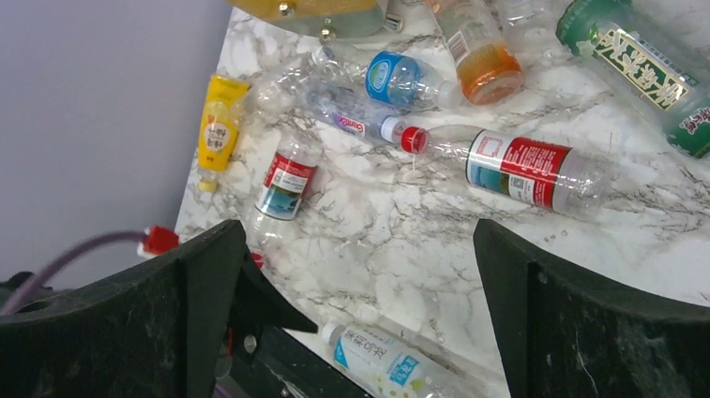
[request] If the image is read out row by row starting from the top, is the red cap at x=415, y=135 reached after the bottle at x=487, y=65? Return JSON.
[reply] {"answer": "yes"}
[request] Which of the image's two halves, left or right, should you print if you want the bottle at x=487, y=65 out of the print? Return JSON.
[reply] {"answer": "left"}
